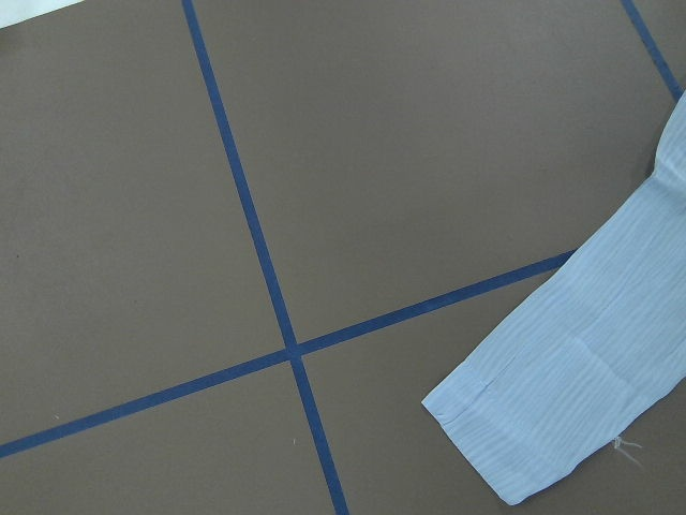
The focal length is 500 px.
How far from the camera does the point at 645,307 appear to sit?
0.410 metres

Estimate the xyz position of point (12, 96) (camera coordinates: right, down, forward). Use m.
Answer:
(-0.323, -0.160, 0.483)

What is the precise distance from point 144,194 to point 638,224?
0.436 meters

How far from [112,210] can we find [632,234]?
458 mm

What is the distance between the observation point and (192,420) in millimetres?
408

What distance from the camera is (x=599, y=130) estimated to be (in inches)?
17.61

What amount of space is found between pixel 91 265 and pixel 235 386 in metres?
0.169

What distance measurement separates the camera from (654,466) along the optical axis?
0.384 m

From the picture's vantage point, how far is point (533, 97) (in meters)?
0.457

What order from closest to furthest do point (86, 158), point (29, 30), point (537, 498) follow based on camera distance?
point (537, 498)
point (86, 158)
point (29, 30)

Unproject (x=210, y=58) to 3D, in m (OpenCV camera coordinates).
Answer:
(-0.129, -0.195, 0.482)

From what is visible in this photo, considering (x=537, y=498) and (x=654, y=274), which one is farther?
(x=654, y=274)

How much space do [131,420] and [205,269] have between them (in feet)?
0.450

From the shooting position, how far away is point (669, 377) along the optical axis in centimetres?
39.7

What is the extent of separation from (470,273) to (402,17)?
0.257 m

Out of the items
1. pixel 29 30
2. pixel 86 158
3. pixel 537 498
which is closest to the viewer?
pixel 537 498

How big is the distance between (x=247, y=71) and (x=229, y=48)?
0.031 m

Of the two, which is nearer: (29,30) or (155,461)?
(155,461)

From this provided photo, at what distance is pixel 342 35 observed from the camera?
1.577 feet

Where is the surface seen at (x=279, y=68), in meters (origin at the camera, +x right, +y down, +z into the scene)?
(-0.061, -0.184, 0.476)

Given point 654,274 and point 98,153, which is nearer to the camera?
point 654,274

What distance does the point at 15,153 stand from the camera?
0.469 meters

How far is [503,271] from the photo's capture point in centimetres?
42.3
